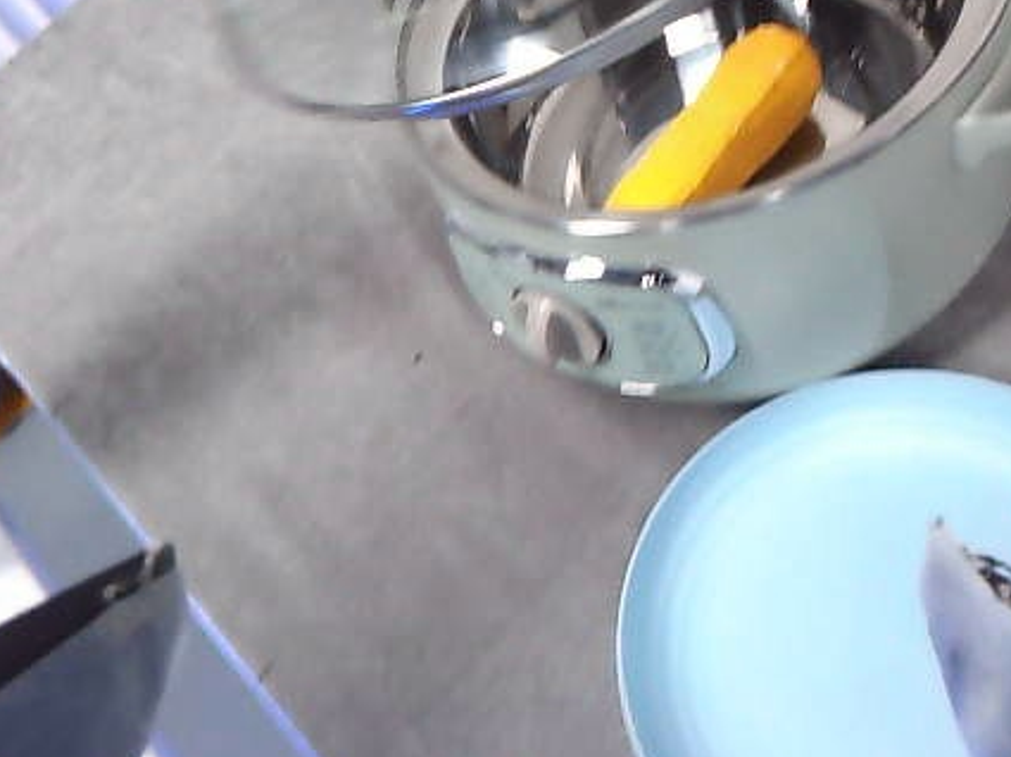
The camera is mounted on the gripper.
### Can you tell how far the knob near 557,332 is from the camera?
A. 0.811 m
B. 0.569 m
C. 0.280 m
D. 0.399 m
D

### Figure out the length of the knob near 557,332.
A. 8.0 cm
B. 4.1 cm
B

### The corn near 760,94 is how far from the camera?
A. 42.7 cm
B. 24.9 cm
A

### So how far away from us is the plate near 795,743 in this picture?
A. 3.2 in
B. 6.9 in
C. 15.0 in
C

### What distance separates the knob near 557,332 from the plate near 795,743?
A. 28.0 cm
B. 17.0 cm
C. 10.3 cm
B

